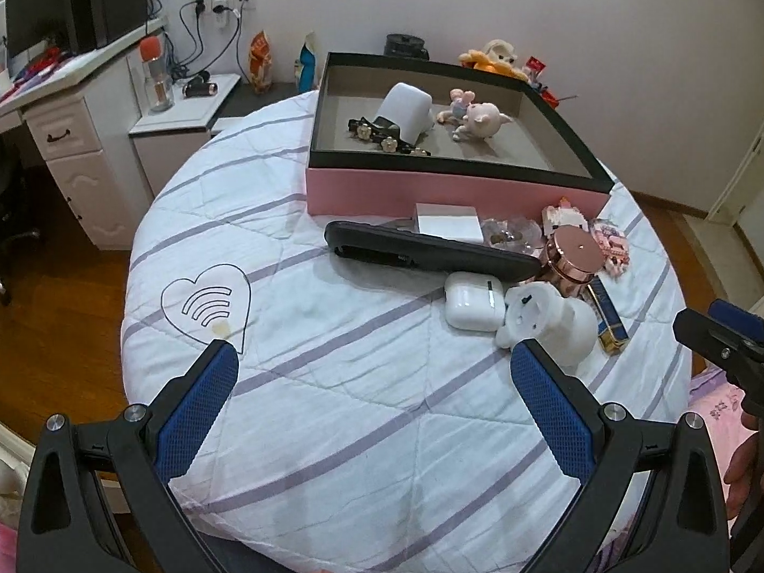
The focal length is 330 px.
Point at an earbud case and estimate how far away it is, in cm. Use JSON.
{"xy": [473, 306], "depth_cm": 20.1}
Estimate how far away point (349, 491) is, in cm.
13.5
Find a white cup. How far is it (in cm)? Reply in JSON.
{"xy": [404, 112], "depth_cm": 30.1}
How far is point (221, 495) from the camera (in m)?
0.123
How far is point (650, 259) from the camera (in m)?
0.269
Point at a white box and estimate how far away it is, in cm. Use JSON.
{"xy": [448, 222], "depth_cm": 24.3}
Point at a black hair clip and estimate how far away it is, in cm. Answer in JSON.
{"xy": [388, 141], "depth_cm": 30.7}
